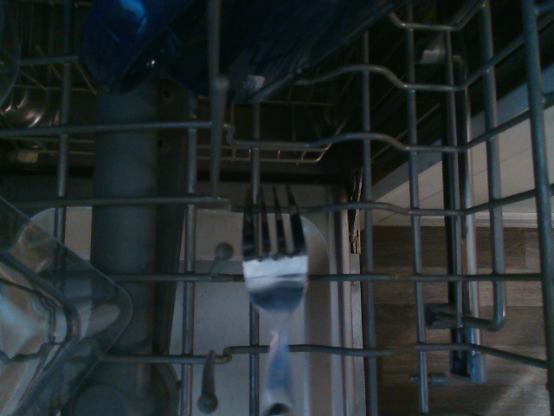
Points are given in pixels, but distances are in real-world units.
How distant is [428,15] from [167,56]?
0.556 ft

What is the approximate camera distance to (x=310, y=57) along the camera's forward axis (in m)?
0.187

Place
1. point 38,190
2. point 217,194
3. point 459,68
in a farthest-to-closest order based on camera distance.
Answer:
point 38,190, point 459,68, point 217,194

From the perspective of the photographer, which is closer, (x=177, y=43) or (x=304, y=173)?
(x=177, y=43)

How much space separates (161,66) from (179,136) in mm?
77

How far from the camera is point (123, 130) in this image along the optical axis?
0.744ft

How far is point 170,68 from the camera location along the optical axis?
0.651ft

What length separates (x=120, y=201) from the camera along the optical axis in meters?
0.220

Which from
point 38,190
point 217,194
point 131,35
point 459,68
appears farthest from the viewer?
point 38,190

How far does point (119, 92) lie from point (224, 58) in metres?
0.039

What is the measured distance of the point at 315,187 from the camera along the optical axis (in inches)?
23.43

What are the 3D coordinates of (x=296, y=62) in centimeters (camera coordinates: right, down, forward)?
(0.7, -5.0, 18.9)

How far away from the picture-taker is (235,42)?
0.176 meters

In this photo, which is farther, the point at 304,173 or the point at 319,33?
the point at 304,173

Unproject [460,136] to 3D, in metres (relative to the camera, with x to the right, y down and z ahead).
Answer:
(0.102, -0.037, 0.294)

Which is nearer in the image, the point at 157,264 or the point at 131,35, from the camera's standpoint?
the point at 131,35

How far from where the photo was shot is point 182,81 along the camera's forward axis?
20.6 cm

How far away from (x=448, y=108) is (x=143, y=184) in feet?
0.563

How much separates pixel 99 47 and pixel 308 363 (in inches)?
18.72

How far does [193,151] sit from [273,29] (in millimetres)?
69

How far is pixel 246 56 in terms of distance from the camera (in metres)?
0.183

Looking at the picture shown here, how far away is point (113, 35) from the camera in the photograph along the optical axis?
0.144 meters

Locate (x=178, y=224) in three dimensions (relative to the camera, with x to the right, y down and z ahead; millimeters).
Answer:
(-50, 10, 263)
